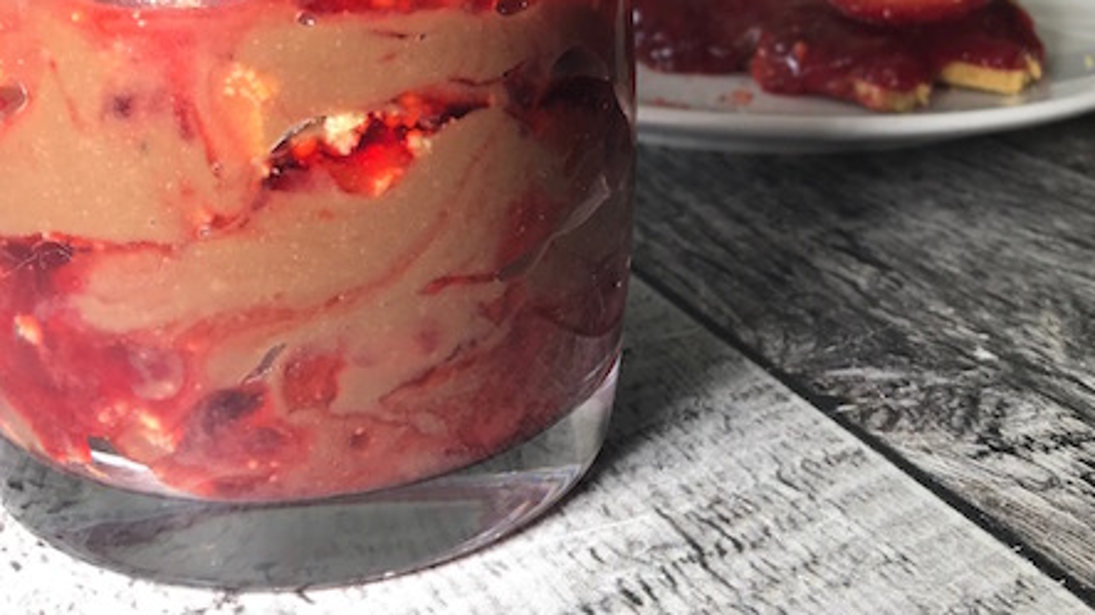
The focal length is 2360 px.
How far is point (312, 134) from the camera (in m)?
0.268
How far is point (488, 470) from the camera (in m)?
0.284
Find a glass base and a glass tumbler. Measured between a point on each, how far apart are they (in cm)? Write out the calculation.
Glass base: at (300, 522), depth ≈ 27.5 cm
Glass tumbler: at (283, 124), depth ≈ 26.7 cm
Offset across the image ≈ 4.6 cm
Depth offset = 27.5 - 26.7 = 0.8 cm
Straight-line distance = √(offset across the image² + depth offset²) = √(4.6² + 0.8²) = 4.7 cm
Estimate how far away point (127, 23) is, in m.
0.268
